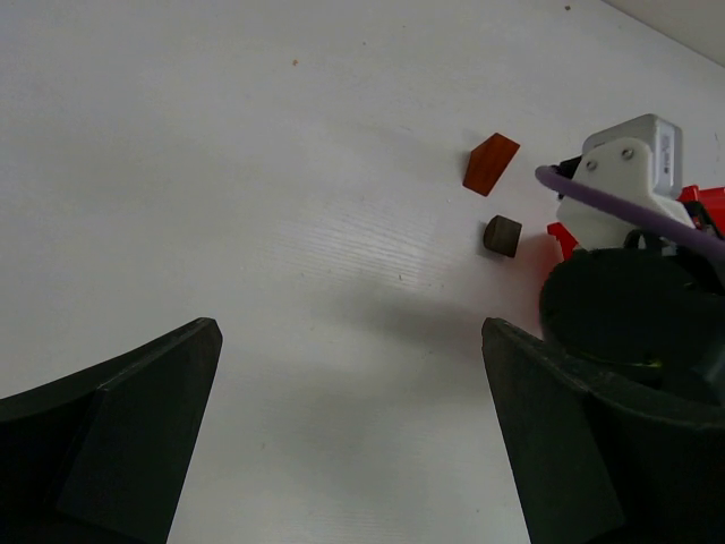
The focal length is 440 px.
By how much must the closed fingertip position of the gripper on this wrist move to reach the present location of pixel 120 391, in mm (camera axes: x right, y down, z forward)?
(-45, 7, -57)

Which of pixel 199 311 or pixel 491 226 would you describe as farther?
pixel 491 226

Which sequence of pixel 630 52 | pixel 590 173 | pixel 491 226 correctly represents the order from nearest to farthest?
pixel 590 173, pixel 491 226, pixel 630 52

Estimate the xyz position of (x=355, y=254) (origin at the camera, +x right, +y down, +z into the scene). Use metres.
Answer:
(-0.009, -0.021, 0.393)

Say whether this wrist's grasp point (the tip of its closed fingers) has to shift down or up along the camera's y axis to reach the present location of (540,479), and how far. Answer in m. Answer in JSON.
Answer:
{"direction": "down", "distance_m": 0.031}

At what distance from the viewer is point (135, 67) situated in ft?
1.168

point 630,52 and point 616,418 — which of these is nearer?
point 616,418

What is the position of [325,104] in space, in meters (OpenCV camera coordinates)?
(-0.037, -0.159, 0.406)

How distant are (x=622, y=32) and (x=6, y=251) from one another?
0.697 m

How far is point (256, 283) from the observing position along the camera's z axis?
1.184ft

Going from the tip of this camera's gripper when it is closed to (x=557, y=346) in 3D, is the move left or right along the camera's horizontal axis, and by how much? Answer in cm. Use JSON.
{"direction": "right", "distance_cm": 7.9}

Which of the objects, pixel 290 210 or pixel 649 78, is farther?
pixel 649 78

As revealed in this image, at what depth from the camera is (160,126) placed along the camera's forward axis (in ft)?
1.166

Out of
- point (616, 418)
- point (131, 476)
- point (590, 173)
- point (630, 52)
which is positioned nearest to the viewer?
point (616, 418)

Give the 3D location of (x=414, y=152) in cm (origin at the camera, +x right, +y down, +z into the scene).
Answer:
(4.7, -12.2, 42.9)

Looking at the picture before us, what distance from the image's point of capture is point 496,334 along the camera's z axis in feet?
0.445

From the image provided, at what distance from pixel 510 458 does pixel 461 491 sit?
0.303m

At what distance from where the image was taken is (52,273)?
0.315m

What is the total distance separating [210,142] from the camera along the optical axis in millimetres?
366

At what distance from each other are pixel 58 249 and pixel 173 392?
0.885 feet

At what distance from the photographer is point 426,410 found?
39.2 cm

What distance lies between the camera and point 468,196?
0.442 meters

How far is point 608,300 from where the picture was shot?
16.9 centimetres

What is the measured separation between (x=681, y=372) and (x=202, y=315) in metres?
0.305

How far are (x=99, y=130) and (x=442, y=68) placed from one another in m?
0.326

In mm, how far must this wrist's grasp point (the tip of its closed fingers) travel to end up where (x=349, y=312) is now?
234

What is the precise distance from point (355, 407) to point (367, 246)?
0.140 m
